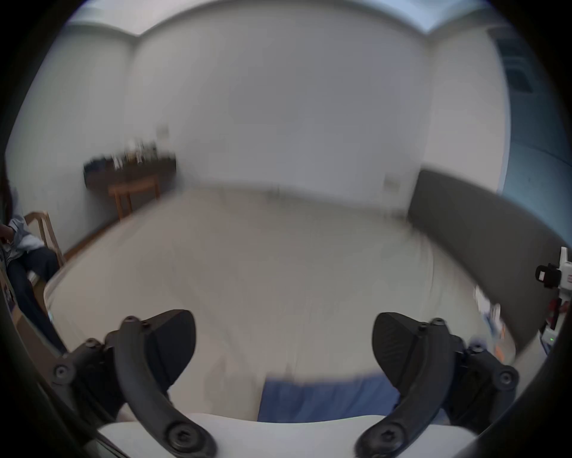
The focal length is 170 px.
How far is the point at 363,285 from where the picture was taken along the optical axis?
540 mm

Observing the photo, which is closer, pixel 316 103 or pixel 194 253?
pixel 194 253

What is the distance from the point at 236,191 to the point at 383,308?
1.27 meters

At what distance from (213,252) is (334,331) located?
1.626ft

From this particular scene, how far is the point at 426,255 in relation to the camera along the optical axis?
76.7cm

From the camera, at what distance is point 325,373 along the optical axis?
27.4 cm

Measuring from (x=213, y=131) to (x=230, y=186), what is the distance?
0.52m

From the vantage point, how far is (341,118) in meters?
1.10

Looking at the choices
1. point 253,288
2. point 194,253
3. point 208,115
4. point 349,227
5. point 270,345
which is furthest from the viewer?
point 208,115

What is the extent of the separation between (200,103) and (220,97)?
0.677ft

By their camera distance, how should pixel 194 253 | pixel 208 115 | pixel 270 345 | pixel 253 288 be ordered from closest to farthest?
pixel 270 345 < pixel 253 288 < pixel 194 253 < pixel 208 115

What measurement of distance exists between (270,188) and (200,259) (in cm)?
98.1

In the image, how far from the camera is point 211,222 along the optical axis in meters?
0.81

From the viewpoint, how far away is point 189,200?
3.460 feet

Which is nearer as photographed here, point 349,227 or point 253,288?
point 253,288

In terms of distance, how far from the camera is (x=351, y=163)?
1250 millimetres

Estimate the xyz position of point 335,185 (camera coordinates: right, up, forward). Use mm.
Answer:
(413, 366, 1343)

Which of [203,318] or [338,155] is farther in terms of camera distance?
[338,155]

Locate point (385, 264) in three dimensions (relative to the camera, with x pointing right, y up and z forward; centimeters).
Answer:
(44.5, -15.4, 66.7)

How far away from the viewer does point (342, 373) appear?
273 mm

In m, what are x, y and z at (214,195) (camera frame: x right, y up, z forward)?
(-0.537, 0.257, 1.188)

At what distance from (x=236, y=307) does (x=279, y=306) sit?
117 millimetres

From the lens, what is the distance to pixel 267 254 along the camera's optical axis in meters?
0.65
